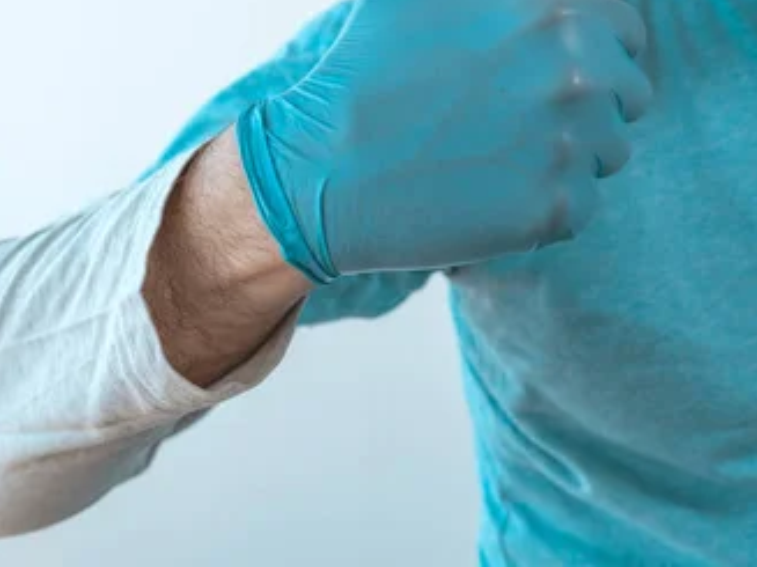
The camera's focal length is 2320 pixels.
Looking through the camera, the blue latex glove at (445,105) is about 97.1 centimeters away.
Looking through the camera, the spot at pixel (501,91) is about 97.3 centimeters away.
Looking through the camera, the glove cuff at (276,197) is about 96.0 centimeters away.
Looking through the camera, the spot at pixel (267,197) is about 96.1 centimeters away.
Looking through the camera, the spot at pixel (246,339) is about 99.6 centimeters away.
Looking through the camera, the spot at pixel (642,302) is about 111.6 centimeters away.
